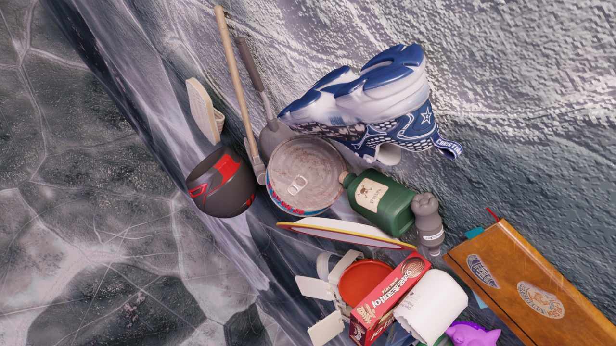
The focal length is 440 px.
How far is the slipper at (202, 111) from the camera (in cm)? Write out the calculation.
Edge pixels: (185, 80), (221, 130)
Actual size across the line of sight ≈ 15.4 cm
Size in pixels = √((221 - 185)² + (130 - 80)²) = 62 px
Depth = focal length × actual size / size in pixels = 440 × 15.4 / 62 = 109.3 cm
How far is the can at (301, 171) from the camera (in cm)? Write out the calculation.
Edge pixels: (305, 134), (305, 217)
Actual size across the line of sight ≈ 13.6 cm
Size in pixels = 217 - 134 = 83 px
Depth = focal length × actual size / size in pixels = 440 × 13.6 / 83 = 72.1 cm
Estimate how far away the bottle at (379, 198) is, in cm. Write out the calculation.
Edge pixels: (344, 178), (415, 221)
Actual size across the line of sight ≈ 12.4 cm
Size in pixels = √((415 - 344)² + (221 - 178)²) = 83 px
Depth = focal length × actual size / size in pixels = 440 × 12.4 / 83 = 65.7 cm
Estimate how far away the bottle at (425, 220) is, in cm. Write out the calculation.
Edge pixels: (421, 193), (437, 255)
Actual size across the line of sight ≈ 9.0 cm
Size in pixels = √((437 - 421)² + (255 - 193)²) = 64 px
Depth = focal length × actual size / size in pixels = 440 × 9.0 / 64 = 61.9 cm
